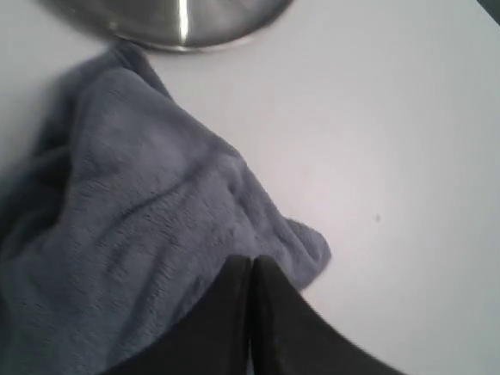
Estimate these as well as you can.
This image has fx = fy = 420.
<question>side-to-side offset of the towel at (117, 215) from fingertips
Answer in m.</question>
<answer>left: 0.066</answer>
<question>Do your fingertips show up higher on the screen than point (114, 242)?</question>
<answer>no</answer>
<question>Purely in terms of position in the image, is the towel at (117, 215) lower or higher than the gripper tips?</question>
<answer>higher</answer>
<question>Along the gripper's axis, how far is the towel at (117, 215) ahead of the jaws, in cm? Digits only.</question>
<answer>9.9</answer>
